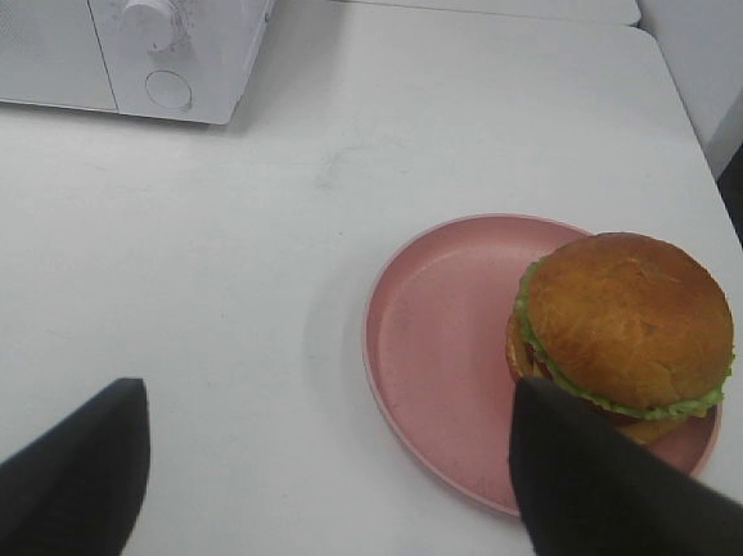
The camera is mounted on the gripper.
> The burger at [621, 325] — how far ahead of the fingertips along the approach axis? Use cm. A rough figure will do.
17 cm.
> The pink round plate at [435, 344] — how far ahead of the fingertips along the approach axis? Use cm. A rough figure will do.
25 cm.
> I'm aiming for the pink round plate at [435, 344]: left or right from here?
Right.
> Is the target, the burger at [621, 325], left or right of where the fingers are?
Right.
